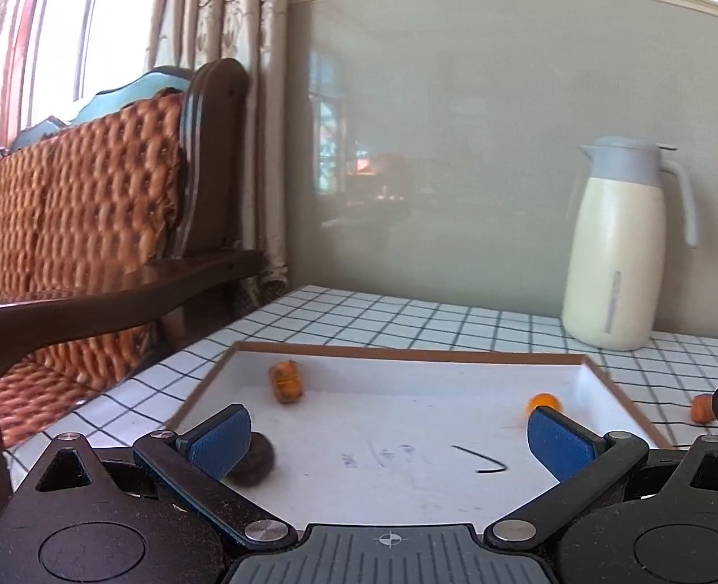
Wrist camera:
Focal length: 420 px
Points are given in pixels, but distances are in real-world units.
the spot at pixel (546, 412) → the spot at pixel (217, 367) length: 276mm
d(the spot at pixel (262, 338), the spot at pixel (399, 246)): 298mm
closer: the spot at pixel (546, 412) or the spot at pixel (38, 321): the spot at pixel (546, 412)
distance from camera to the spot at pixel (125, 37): 978mm
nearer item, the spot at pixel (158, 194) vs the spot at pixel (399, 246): the spot at pixel (158, 194)
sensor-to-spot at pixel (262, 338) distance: 508mm
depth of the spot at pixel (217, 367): 333mm
